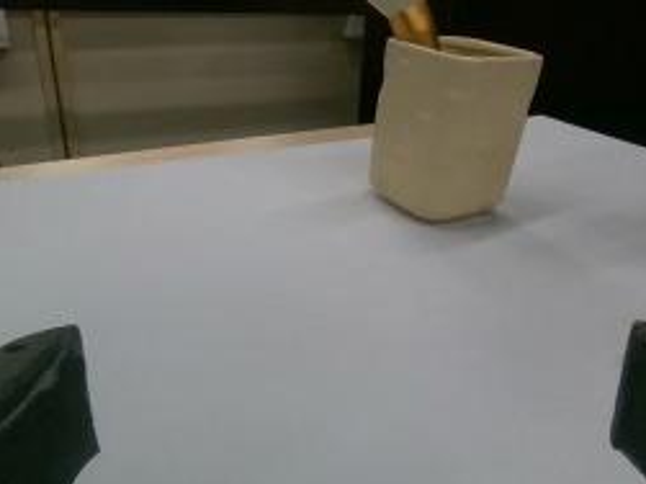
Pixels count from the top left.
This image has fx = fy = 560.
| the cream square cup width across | 9.9 cm |
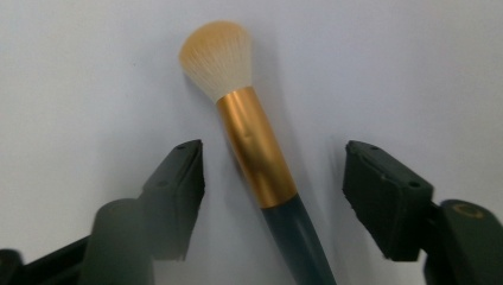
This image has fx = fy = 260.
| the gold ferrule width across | 1.6 cm |
